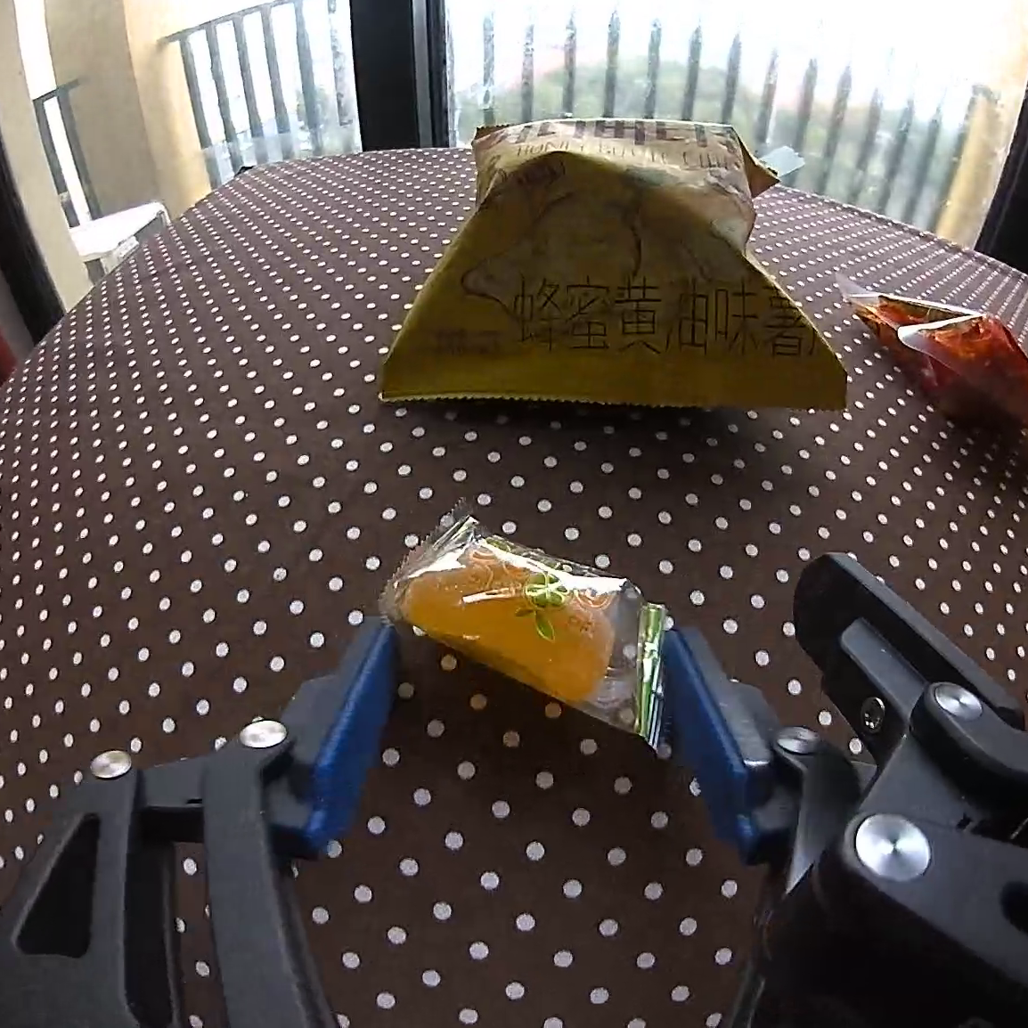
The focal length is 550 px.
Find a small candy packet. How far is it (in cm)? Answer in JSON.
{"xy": [575, 632], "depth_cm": 10.1}
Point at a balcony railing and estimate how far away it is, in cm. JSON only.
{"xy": [263, 105], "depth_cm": 150.5}
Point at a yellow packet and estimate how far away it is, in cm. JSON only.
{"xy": [599, 273], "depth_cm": 16.2}
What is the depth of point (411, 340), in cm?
16.8
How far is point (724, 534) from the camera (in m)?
0.143
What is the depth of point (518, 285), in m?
0.165
